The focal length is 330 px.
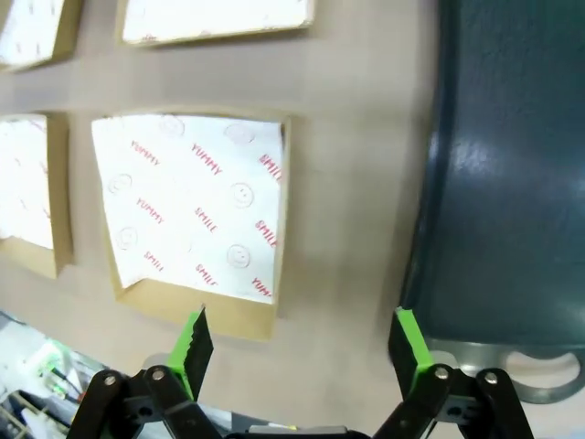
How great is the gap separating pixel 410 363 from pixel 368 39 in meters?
0.174

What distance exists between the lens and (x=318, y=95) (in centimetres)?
19.0

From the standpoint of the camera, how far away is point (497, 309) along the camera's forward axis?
0.655 feet

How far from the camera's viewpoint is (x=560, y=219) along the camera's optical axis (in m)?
0.173

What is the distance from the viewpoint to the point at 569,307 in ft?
0.615

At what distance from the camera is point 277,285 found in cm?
20.9

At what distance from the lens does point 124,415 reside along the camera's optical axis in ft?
0.279

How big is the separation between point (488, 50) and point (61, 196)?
1.100 ft

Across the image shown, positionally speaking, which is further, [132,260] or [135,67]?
[132,260]

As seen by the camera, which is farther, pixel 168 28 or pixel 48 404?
pixel 48 404

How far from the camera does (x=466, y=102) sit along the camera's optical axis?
168mm

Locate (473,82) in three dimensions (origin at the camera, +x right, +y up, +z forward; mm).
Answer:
(107, 85, 164)

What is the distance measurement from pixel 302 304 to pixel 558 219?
19.2 centimetres

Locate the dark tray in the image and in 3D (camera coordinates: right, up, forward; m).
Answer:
(512, 182), at (0.137, 0.028, 0.175)

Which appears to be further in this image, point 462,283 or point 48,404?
point 48,404

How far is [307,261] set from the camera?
221 millimetres

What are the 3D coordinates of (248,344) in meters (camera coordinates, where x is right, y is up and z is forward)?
(-0.036, -0.093, 0.252)

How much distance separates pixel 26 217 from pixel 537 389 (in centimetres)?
49.5
